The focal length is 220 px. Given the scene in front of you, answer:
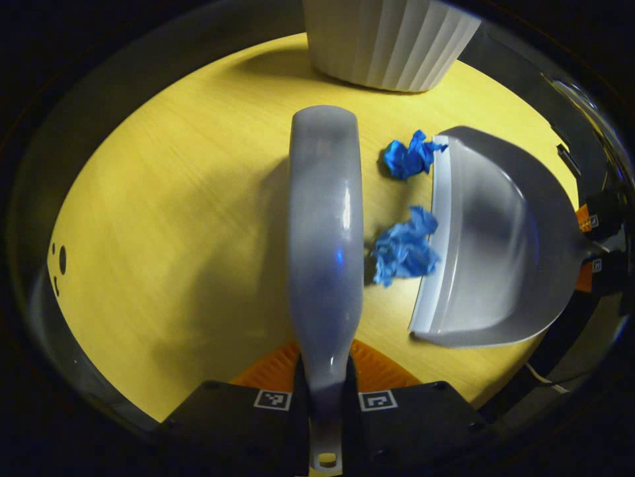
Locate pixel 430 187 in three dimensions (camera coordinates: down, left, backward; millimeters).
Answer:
(-52, -99, -163)

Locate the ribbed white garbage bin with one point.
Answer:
[387, 40]

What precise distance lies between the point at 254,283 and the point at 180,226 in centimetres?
8.2

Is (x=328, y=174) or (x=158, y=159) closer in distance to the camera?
(x=328, y=174)

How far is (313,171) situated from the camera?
0.303ft

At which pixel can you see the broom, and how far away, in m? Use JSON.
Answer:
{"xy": [325, 238], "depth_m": 0.090}

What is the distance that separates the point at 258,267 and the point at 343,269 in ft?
0.256

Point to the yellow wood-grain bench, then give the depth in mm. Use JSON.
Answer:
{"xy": [169, 232], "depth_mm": 145}

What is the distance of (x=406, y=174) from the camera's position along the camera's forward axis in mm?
152

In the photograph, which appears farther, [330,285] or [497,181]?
[497,181]

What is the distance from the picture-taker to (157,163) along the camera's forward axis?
0.512 feet

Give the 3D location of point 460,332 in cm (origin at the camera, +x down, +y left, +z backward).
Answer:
(9.3, -12.3, -13.5)

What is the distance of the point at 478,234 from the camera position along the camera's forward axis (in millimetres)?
154

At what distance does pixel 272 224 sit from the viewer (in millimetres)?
152

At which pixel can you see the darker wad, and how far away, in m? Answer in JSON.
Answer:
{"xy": [410, 156], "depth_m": 0.141}

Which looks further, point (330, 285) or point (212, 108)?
point (212, 108)

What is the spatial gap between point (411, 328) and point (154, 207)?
0.815 feet

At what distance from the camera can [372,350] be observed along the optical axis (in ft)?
0.365

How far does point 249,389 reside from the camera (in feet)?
0.214

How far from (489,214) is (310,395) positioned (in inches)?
8.77

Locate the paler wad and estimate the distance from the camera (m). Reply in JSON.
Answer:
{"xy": [405, 248], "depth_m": 0.122}

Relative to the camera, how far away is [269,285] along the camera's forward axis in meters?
0.145
